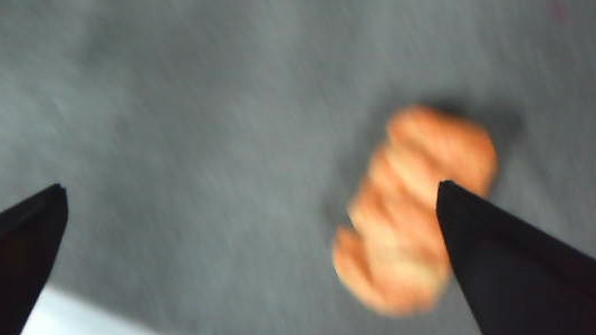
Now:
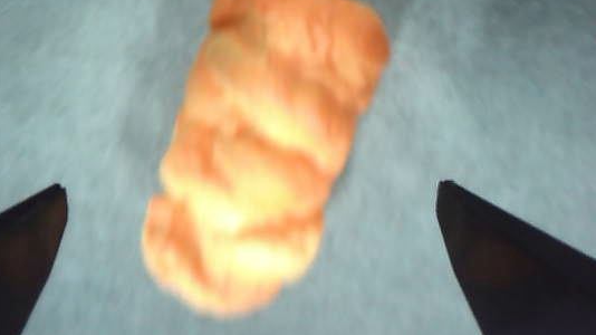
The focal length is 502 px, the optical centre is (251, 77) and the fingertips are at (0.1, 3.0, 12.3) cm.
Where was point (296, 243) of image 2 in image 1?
[433, 270]
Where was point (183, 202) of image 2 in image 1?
[360, 236]
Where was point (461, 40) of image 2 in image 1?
[550, 165]
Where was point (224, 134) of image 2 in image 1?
[393, 193]
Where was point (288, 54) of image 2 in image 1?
[433, 150]
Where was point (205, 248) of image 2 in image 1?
[372, 265]
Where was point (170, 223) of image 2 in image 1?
[350, 249]
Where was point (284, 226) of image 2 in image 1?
[426, 255]
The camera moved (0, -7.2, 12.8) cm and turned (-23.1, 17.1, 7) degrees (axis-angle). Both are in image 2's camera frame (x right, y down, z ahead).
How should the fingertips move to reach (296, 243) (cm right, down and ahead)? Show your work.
Match in image 1: (433, 270)
Lens distortion: small
Without the rotation = (433, 270) rotated by (23.1, -17.1, -7) degrees = (276, 41)
Parallax in y = 41 - 243 = -202 px
Pixels from centre = 41 - 77 = -36 px
Depth = (focal length * move down - pixels from centre * move ahead) / parallax = (502 * (-7.2) - (-36) * 12.8) / (-202) = (-3614.4 - (-460.8)) / (-202) = -3153.6 / (-202) = 15.6 cm
Right of the camera = (x - centre x) * depth / focal length = (296 - 251) * 15.6 / 502 = 1.4 cm
Down from the camera = (y - centre y) * depth / focal length = (243 - 77) * 15.6 / 502 = 5.2 cm
From the fingertips = (right, down, depth) - fingertips = (1.4, 5.2, 15.6) - (0.1, 3.0, 12.3) = (1.3, 2.2, 3.3) cm
Between the fingers? no
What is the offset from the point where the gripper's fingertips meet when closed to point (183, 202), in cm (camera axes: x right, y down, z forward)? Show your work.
Match in image 1: (360, 236)
Lens distortion: small
Without the rotation = (360, 236) rotated by (23.1, -17.1, -7) degrees = (211, 22)
Parallax in y = 22 - 202 = -180 px
Pixels from centre = 22 - 77 = -55 px
Depth = (focal length * move down - pixels from centre * move ahead) / parallax = (502 * (-7.2) - (-55) * 12.8) / (-180) = (-3614.4 - (-704)) / (-180) = -2910.4 / (-180) = 16.2 cm
Right of the camera = (x - centre x) * depth / focal length = (183 - 251) * 16.2 / 502 = -2.2 cm
Down from the camera = (y - centre y) * depth / focal length = (202 - 77) * 16.2 / 502 = 4.0 cm
From the fingertips = (right, down, depth) - fingertips = (-2.2, 4.0, 16.2) - (0.1, 3.0, 12.3) = (-2.3, 1.0, 3.9) cm
Between the fingers? no
